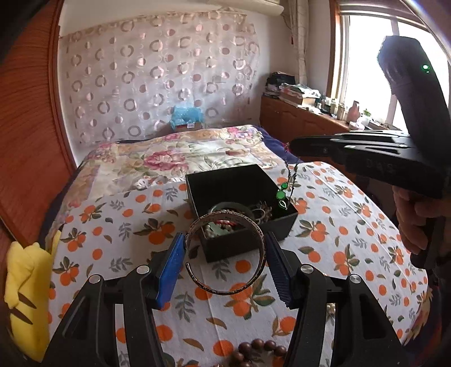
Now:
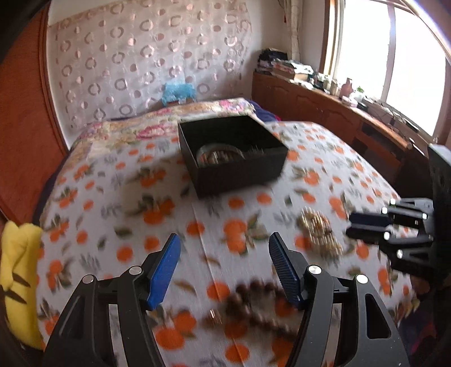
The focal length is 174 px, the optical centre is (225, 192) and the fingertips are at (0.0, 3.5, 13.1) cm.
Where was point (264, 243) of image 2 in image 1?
[268, 308]
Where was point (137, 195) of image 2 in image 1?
[145, 251]
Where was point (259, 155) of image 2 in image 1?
[267, 217]
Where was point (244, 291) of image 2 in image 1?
[246, 351]
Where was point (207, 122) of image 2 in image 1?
[214, 174]
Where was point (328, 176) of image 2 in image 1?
[335, 227]
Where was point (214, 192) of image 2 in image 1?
[222, 257]
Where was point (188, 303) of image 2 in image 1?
[196, 358]
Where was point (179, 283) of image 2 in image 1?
[189, 341]
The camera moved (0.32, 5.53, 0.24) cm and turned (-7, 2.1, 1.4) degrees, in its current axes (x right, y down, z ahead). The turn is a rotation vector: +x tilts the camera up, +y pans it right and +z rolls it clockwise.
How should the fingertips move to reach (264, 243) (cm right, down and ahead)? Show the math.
In image 1: (268, 308)
Lens distortion: too large to triangulate
Estimated depth ≈ 18.2 cm
Right of the camera ≈ 4.4 cm
Down from the camera ≈ 5.7 cm
From the fingertips = (right, down, depth) - fingertips = (4.4, 5.7, 18.2) - (0.0, 3.5, 13.1) = (4.4, 2.2, 5.1) cm
Is that point where the fingertips would close? no
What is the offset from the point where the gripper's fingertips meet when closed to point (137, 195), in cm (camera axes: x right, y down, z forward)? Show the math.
In image 1: (145, 251)
Lens distortion: too large to triangulate
Estimated depth ≈ 22.0 cm
Right of the camera ≈ -12.2 cm
Down from the camera ≈ 0.5 cm
From the fingertips = (right, down, depth) - fingertips = (-12.2, 0.5, 22.0) - (0.0, 3.5, 13.1) = (-12.2, -3.0, 8.9) cm
Is that point where the fingertips would close? no
